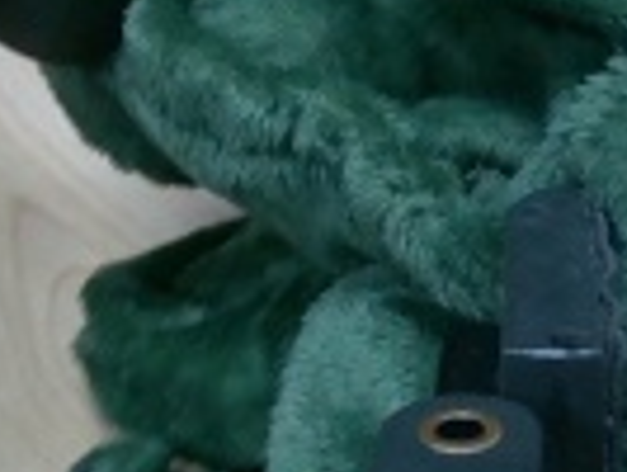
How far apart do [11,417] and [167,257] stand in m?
0.051

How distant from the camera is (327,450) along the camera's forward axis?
0.099m

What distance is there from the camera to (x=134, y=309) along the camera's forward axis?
0.201m

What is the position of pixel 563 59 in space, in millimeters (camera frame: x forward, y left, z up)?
(124, -31, 22)

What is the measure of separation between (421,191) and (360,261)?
0.048 feet

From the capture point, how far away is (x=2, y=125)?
0.295 m

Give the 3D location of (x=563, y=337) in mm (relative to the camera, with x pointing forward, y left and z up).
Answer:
(76, -19, -8)

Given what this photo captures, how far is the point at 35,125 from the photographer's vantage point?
0.957ft

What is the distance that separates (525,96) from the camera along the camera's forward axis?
5.31 inches

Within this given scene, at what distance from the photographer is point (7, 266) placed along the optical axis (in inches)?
10.26

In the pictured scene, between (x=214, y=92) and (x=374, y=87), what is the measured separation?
27 mm

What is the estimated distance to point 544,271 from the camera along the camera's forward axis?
84 millimetres

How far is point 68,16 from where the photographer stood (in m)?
0.163

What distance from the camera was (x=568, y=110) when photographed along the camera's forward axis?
0.103 metres

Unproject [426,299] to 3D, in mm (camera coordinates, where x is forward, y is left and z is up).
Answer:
(102, -11, -6)
